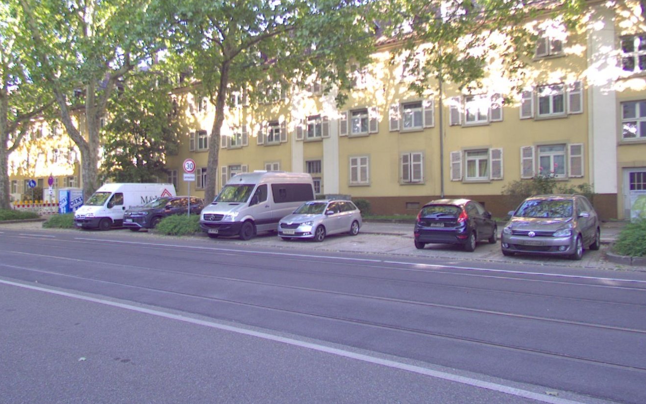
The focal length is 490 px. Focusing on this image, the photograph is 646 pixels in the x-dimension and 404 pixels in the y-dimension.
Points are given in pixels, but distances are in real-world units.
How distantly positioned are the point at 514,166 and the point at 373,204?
7.90m

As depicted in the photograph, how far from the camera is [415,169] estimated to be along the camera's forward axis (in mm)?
28727

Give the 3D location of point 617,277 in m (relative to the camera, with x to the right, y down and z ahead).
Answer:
(5.19, 1.29, 9.57)

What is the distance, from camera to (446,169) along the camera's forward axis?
27989mm

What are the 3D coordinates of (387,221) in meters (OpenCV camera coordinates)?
(3.19, 0.96, 25.56)

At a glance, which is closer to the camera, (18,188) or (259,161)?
(259,161)

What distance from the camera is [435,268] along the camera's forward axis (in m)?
10.6

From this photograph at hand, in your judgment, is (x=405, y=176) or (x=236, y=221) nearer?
(x=236, y=221)

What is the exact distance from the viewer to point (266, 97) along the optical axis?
27.9 m

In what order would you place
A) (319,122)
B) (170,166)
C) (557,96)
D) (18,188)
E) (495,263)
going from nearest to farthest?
(495,263), (557,96), (319,122), (170,166), (18,188)

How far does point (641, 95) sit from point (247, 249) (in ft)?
63.0

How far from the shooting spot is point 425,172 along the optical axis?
2860 cm

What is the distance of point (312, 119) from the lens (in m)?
33.0

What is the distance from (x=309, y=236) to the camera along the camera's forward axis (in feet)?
57.0

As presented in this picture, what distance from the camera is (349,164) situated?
31.0 metres

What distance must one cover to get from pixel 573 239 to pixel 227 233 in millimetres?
10730

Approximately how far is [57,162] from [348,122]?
33579 mm

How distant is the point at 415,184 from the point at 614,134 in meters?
9.45

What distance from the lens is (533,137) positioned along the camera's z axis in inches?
1016

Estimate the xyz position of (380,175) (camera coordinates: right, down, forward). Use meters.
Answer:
(3.33, -1.56, 29.98)

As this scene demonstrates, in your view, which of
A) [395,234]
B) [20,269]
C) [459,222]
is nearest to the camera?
[20,269]

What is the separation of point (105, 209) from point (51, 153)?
104ft

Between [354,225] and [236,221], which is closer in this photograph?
[236,221]
